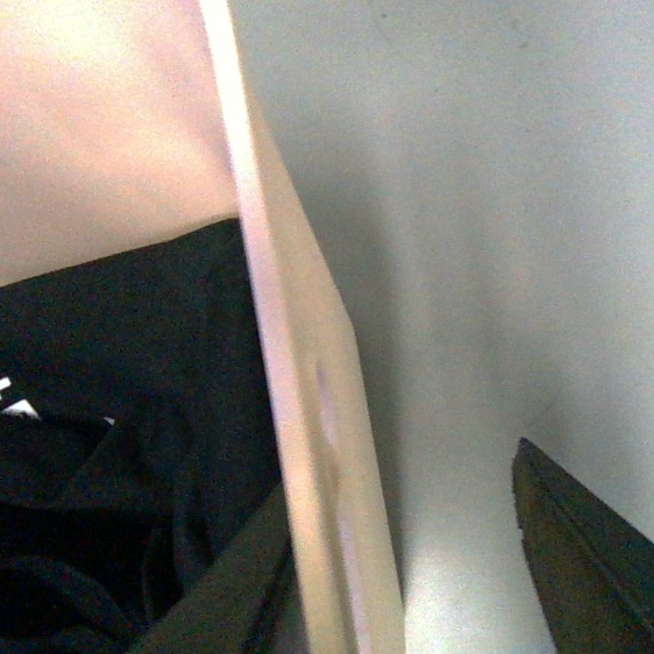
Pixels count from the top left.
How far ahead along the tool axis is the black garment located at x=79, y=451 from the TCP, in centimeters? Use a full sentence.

The gripper's remaining advance to be level with the black garment located at x=79, y=451 is 11.1 centimeters.

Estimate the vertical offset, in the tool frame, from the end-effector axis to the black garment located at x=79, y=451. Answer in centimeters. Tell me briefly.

Go 10.1 centimeters down.

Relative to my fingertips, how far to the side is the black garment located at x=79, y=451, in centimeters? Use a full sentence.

Taken left-right from the claw, the black garment located at x=79, y=451 is located 13.9 centimeters to the left.

